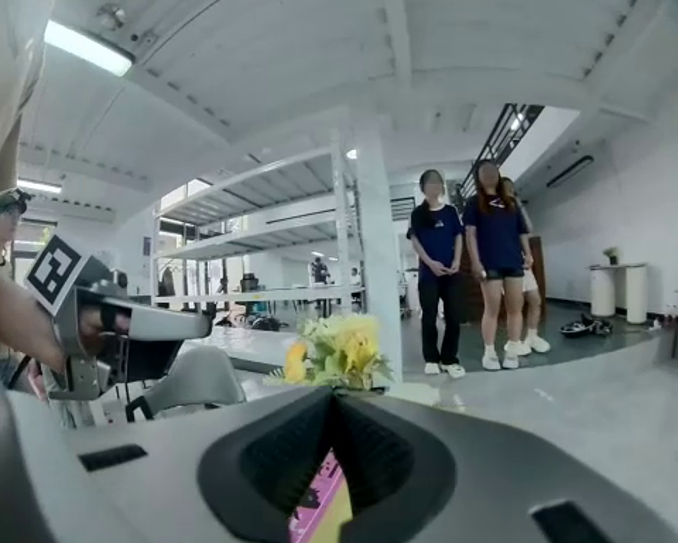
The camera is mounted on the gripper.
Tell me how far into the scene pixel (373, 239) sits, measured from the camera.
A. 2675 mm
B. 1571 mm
B
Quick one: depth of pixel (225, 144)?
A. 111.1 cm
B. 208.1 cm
B
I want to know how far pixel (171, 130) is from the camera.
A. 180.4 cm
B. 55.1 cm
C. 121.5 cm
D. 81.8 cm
A
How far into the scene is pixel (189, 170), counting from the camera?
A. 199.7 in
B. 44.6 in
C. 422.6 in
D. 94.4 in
D
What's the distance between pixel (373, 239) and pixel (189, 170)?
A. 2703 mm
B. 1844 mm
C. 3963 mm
A
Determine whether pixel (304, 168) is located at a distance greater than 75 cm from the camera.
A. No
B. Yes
B
